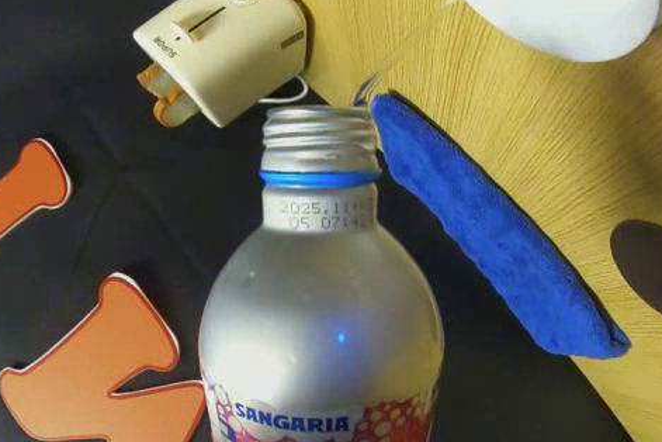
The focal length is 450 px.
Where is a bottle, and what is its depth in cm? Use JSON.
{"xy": [319, 342], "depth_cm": 9.2}
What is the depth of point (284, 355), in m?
0.092
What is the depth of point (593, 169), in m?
0.263
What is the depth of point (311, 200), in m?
0.096
